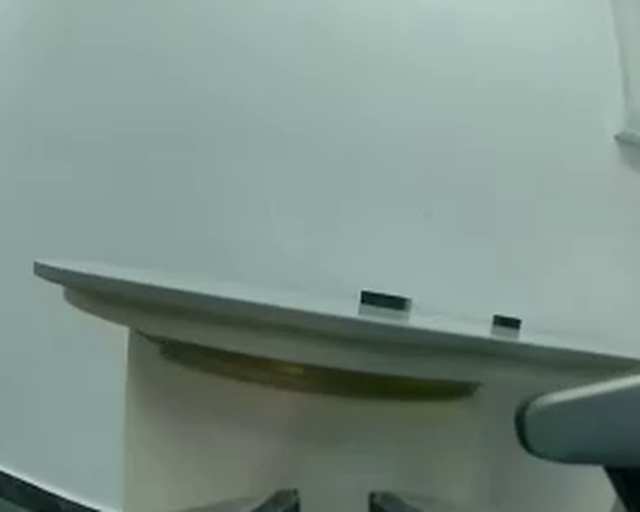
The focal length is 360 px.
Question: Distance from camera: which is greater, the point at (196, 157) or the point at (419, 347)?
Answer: The point at (196, 157).

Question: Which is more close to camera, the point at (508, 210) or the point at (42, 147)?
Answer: The point at (508, 210).

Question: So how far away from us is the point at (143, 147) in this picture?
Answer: 883 mm.

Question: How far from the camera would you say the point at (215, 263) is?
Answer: 831 mm.

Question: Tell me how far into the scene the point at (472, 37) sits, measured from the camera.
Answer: 852 mm.

